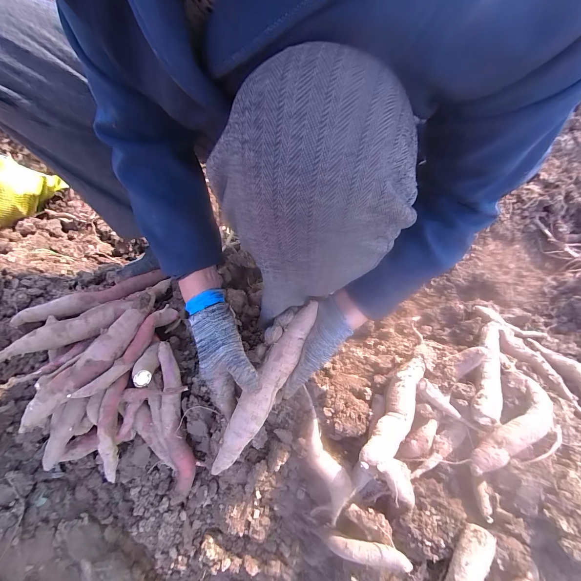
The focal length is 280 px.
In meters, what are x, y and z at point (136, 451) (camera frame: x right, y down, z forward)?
(-0.266, 0.279, 0.490)

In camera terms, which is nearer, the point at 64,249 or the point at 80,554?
the point at 80,554

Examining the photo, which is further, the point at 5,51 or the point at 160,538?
the point at 160,538

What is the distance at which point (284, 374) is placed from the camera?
361 millimetres

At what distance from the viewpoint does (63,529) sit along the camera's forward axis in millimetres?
522

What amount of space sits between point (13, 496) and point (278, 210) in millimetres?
760

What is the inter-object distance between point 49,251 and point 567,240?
1.306 m

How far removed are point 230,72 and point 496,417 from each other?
20.36 inches

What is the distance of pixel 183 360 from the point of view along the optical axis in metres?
0.534

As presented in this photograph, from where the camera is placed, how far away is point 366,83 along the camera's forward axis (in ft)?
0.455

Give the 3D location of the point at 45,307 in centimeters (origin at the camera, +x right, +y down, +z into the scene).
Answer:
(-47.5, 3.4, 55.1)

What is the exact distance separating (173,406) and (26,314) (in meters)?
0.355

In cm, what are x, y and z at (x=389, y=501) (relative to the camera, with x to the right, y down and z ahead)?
(15.0, 32.1, 43.2)

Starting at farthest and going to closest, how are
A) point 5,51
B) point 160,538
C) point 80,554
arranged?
point 80,554, point 160,538, point 5,51

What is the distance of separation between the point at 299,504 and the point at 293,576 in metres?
0.106

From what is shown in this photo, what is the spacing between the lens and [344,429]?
0.446 metres

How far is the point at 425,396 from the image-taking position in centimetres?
43.5

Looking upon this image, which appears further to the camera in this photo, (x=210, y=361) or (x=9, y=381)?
(x=9, y=381)

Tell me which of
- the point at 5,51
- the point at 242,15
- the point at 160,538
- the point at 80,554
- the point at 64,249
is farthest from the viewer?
the point at 64,249

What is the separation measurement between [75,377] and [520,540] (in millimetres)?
663

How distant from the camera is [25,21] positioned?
1.133 feet

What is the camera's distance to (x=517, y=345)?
20.16 inches

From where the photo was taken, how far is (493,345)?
48.6 centimetres
